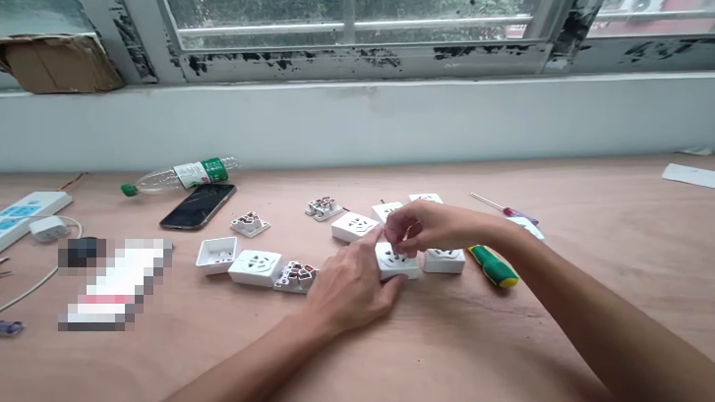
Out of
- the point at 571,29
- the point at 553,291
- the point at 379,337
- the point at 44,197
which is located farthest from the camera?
the point at 571,29

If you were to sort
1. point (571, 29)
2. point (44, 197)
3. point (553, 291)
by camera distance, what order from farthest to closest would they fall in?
point (571, 29) > point (44, 197) > point (553, 291)

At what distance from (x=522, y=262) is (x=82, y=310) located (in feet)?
1.606

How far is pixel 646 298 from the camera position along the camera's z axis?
0.377 m

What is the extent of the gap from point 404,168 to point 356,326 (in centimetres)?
47.9

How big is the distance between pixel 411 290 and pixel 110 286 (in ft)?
1.234

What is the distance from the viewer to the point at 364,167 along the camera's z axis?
2.337 ft

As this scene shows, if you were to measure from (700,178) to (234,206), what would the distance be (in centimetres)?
86.8

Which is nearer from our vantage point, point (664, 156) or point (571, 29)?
point (571, 29)

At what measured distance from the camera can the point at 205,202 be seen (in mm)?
554

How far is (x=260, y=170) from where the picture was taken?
70.2cm

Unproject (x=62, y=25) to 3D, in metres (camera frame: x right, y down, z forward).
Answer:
(-0.575, -0.455, 0.558)

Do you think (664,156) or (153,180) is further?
(664,156)

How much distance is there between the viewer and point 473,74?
657 millimetres

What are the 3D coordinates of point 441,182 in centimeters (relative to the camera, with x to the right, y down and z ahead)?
(16.3, -4.7, 62.4)

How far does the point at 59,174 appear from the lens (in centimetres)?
68.0

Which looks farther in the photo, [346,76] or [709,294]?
[346,76]

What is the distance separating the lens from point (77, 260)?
0.417 m

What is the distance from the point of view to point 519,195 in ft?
1.868

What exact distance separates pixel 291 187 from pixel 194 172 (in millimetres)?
194

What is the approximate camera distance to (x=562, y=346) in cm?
32.0

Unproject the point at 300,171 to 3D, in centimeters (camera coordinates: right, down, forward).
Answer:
(-13.1, -8.9, 69.4)

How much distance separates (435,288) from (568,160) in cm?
56.9
